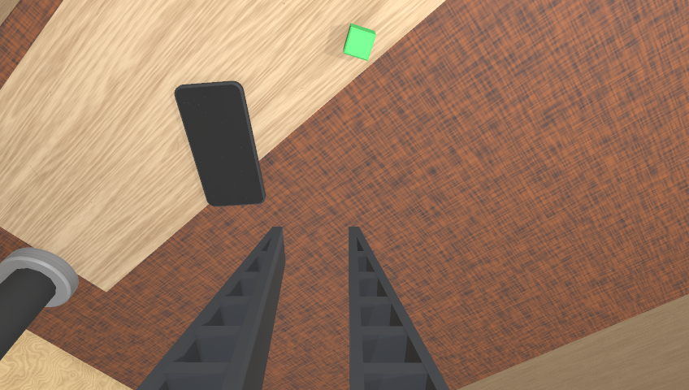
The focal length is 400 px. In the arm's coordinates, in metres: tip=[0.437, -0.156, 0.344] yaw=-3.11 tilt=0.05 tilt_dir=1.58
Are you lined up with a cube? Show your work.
Cube: at (359, 41)
Going straight down, the gripper lands at: (335, 57)
Offset right in the image: about 0.023 m
Offset up in the image: about 0.019 m
Image right, in the arm's axes = (cos(yaw), sin(yaw)) = (cos(-3.11), sin(-3.11)) = (-1.000, -0.032)
Image up, in the arm's axes = (-sin(yaw), cos(yaw)) = (0.032, -1.000)
Move = offset right * image right + offset up * image up = 0.023 * (-1.000, -0.032) + 0.019 * (0.032, -1.000) = (-0.022, -0.020) m
Goal = tip + move = (0.437, -0.156) + (-0.022, -0.020) = (0.415, -0.176) m
Length of the move = sqrt((-0.022)^2 + (-0.020)^2) = 0.030 m
Lined up (within 0.02 m)? 0.030 >= 0.02, so no
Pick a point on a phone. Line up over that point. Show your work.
Phone: at (222, 142)
Going straight down, the gripper lands at: (335, 57)
Offset right in the image: about -0.122 m
Offset up in the image: about -0.085 m
Image right, in the arm's axes = (cos(yaw), sin(yaw)) = (cos(-3.11), sin(-3.11)) = (-1.000, -0.032)
Image up, in the arm's axes = (-sin(yaw), cos(yaw)) = (0.032, -1.000)
Move = offset right * image right + offset up * image up = -0.122 * (-1.000, -0.032) + (-0.085) * (0.032, -1.000) = (0.119, 0.089) m
Goal = tip + move = (0.437, -0.156) + (0.119, 0.089) = (0.556, -0.067) m
Length of the move = sqrt(0.119^2 + 0.089^2) = 0.149 m
Lined up before moving (within 0.02 m)? 0.149 >= 0.02, so no
